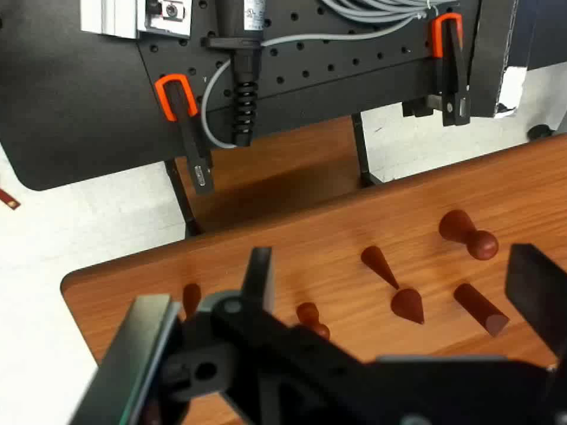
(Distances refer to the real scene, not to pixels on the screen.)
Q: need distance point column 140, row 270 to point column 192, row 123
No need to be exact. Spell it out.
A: One hundred fifty-nine millimetres
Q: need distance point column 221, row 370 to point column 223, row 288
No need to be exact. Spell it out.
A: Three hundred sixty-eight millimetres
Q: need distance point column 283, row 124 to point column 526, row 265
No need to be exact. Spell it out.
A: Three hundred forty millimetres
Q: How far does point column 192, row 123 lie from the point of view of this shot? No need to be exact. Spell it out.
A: Four hundred twenty-nine millimetres
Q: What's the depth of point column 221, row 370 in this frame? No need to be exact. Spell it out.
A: One hundred fifteen millimetres
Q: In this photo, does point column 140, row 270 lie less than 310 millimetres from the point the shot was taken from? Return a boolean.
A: False
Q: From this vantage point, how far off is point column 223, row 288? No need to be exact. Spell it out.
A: Four hundred seventy-eight millimetres
